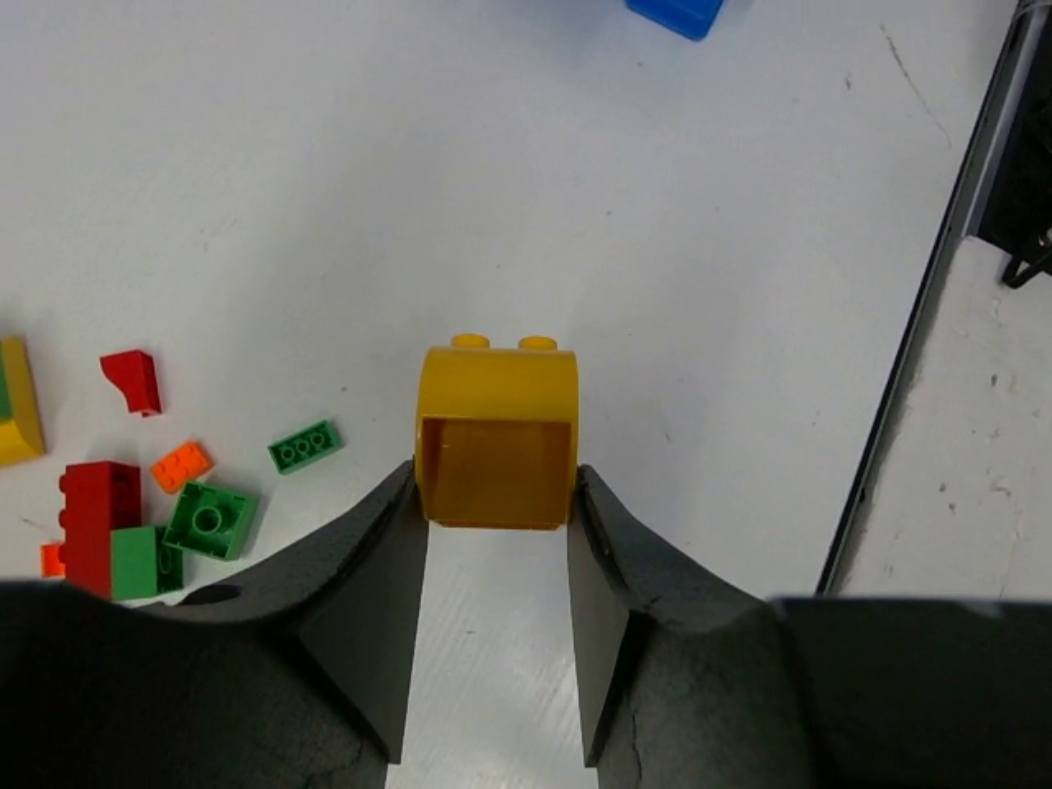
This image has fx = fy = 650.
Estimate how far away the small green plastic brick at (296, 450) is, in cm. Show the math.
Physical size ≈ 3.5 cm
Edges: (275, 461), (336, 432)
Size in the image = √((336 − 275)² + (461 − 432)²) = 68 px
Distance = focal length × physical size ÷ size in the image = 650 × 3.5 ÷ 68 = 33.5 cm
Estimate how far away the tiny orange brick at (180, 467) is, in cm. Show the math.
Physical size ≈ 2.6 cm
Edges: (157, 483), (204, 452)
Size in the image = √((204 − 157)² + (483 − 452)²) = 56 px
Distance = focal length × physical size ÷ size in the image = 650 × 2.6 ÷ 56 = 30.2 cm
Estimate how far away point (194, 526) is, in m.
0.300
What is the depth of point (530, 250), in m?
0.371
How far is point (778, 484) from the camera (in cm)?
36.3
